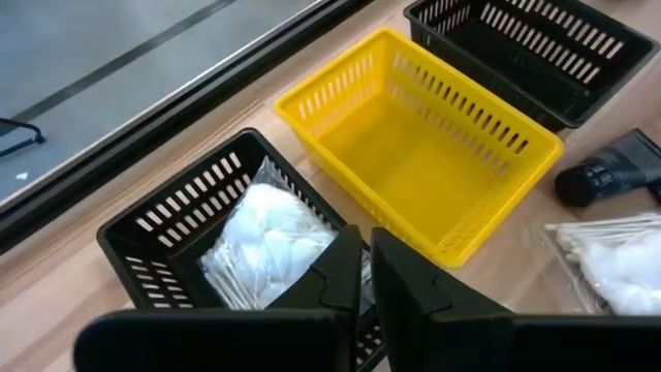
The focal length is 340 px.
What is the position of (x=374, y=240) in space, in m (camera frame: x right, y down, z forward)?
(0.012, 0.014, 0.094)

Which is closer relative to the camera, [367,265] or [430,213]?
[367,265]

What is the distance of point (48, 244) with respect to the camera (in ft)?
0.801

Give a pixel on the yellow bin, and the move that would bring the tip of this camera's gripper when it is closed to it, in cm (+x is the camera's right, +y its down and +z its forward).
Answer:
(414, 155), offset (5.5, -4.6, 15.7)

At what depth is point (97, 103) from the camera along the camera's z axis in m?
1.402

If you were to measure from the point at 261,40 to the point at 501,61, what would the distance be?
0.224m

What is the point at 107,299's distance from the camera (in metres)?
0.226

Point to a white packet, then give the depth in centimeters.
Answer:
(262, 238), 19.9 centimeters

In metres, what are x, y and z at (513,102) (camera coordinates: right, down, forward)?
(0.128, -0.061, 0.235)

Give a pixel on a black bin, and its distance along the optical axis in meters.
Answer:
(155, 233), 0.217 meters

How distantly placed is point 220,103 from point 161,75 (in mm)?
1402

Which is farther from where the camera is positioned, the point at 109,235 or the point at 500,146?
the point at 500,146

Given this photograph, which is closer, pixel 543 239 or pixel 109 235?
pixel 109 235

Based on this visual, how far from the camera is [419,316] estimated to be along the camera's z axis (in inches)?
2.36

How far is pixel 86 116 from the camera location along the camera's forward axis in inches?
54.10

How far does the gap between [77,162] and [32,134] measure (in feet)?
4.774

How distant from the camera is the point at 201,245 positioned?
0.239 m

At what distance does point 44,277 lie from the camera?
23.3cm

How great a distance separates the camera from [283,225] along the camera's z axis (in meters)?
0.198

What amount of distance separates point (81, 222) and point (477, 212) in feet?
0.963
